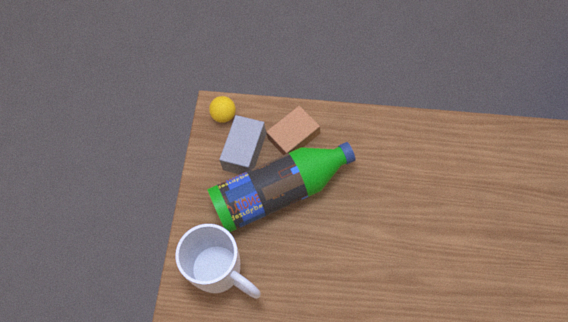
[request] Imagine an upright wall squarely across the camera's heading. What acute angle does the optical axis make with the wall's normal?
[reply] ~66 degrees
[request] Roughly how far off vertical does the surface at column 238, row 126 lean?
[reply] ~90 degrees
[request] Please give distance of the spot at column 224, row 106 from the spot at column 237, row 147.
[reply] ~7.1 centimeters
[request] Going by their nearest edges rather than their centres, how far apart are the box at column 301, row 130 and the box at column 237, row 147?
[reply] ~0.4 centimeters
